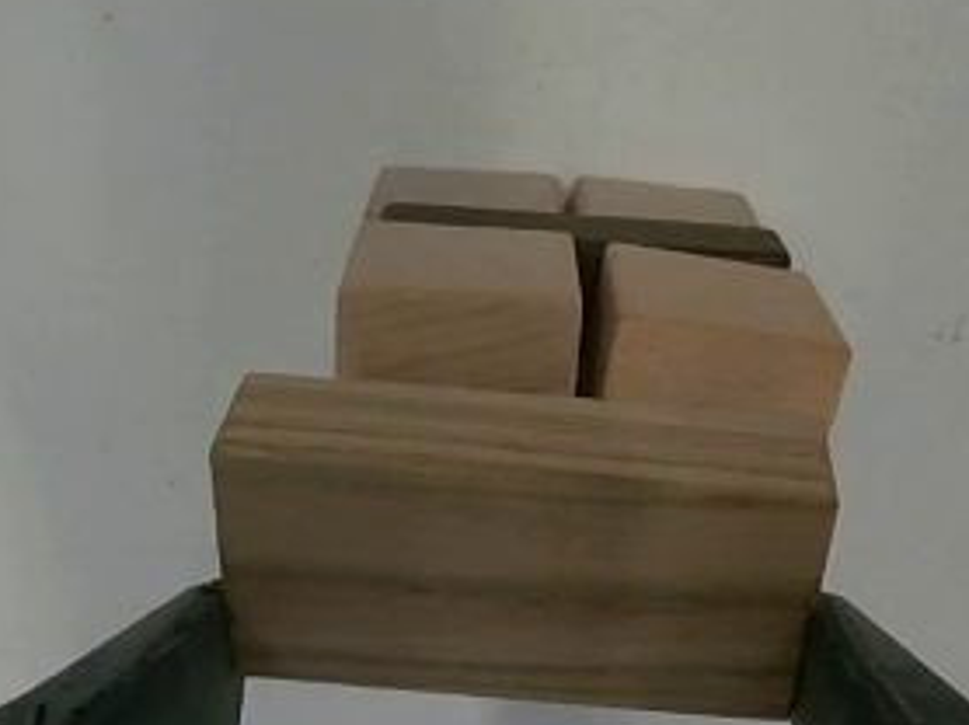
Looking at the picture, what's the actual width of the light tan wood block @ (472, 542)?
around 3.2 centimeters

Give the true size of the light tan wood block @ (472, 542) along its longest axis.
around 6.0 centimeters

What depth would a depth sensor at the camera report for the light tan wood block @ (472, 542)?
around 13.7 centimeters

